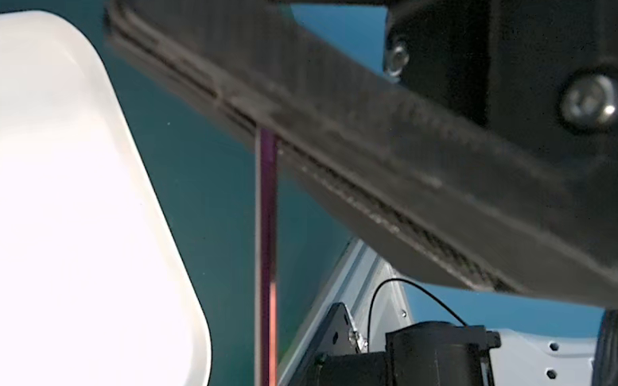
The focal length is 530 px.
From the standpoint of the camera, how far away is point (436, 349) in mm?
394

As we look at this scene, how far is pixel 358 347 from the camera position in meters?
0.516

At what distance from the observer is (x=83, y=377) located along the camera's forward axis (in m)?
0.258

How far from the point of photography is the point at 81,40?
27.9cm

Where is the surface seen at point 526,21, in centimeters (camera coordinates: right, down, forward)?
(3.1, -2.3, 7.6)

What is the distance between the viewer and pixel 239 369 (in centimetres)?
37.1

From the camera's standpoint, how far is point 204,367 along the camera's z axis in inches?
12.96

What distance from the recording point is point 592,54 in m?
0.072

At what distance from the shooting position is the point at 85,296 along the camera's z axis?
26.3 centimetres

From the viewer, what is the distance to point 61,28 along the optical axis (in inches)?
10.59

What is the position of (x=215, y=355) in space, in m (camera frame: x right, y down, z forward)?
(-0.061, 0.095, 0.349)

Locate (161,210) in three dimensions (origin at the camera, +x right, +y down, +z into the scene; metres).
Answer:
(-0.091, 0.009, 0.324)

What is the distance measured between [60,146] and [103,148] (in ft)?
0.093

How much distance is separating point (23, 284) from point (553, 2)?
235 millimetres
